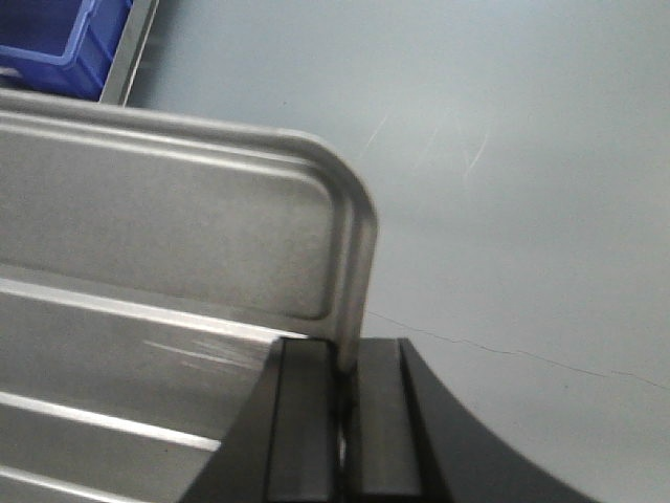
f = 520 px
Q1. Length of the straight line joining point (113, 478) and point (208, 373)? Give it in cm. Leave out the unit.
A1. 4.9

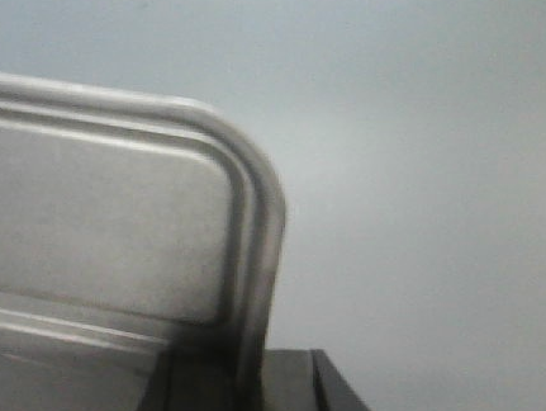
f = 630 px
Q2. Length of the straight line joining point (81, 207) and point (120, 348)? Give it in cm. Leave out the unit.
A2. 2.8

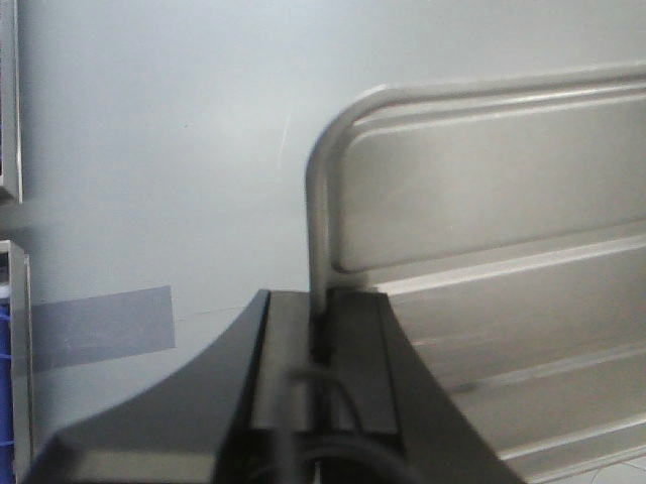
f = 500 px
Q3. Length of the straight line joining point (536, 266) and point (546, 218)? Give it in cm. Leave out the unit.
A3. 1.6

